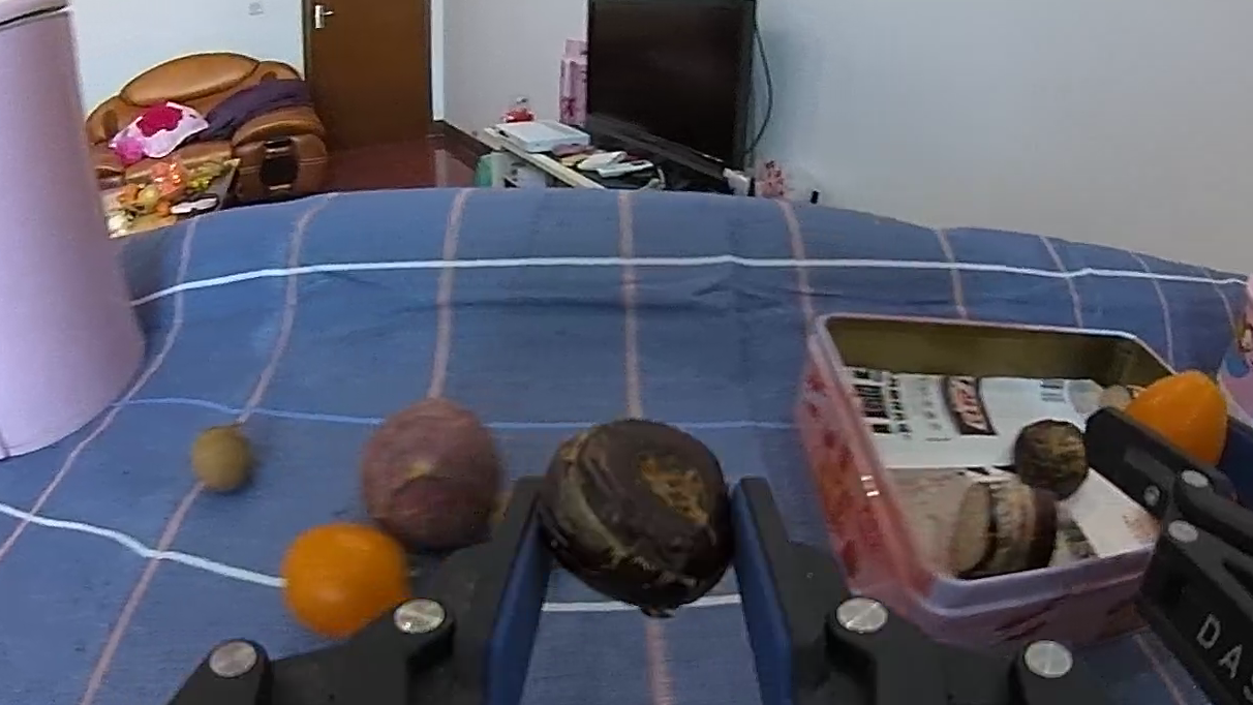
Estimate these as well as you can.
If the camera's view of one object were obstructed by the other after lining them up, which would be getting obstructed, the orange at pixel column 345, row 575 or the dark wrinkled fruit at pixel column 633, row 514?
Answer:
the orange
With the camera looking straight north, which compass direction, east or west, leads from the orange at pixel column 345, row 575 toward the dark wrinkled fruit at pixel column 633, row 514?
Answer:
east
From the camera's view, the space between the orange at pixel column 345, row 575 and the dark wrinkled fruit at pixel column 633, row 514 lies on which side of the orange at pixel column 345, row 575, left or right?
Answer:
right
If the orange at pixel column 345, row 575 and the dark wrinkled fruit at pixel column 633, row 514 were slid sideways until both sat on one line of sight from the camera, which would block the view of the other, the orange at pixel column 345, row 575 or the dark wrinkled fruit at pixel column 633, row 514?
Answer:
the dark wrinkled fruit
